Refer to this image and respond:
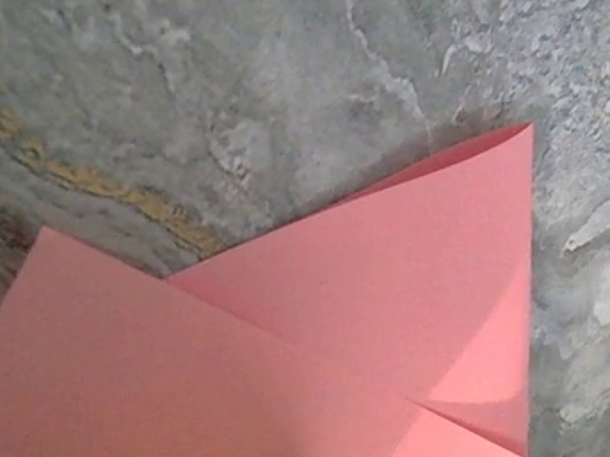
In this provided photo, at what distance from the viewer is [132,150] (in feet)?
0.210

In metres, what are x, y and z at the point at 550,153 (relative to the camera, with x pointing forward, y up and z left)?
(0.109, 0.011, -0.038)

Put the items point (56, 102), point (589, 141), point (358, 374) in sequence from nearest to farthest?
point (56, 102) < point (358, 374) < point (589, 141)

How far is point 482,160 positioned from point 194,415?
51mm

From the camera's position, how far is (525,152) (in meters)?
0.100

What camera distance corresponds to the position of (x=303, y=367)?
0.260ft

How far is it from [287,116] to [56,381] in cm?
3.5

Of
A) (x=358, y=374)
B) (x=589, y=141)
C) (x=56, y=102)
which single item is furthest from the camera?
(x=589, y=141)

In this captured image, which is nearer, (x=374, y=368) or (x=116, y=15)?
(x=116, y=15)

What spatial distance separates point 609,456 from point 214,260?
0.122 meters

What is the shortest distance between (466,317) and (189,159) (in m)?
0.049

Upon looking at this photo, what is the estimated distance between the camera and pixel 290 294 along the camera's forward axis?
0.077 m

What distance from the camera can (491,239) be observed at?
98mm

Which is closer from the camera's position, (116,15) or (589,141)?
(116,15)

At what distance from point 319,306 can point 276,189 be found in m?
0.015

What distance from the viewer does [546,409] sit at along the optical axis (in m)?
0.128

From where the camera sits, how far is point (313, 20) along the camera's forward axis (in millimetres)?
74

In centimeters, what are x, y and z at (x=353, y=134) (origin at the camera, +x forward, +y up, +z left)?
(8.1, 1.1, -0.5)

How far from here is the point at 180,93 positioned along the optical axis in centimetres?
6.6

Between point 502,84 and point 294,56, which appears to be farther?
point 502,84

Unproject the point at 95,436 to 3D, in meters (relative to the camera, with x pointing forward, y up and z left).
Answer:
(0.064, -0.020, 0.020)

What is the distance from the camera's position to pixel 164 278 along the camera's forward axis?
0.069 metres

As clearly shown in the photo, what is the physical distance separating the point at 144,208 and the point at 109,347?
13mm
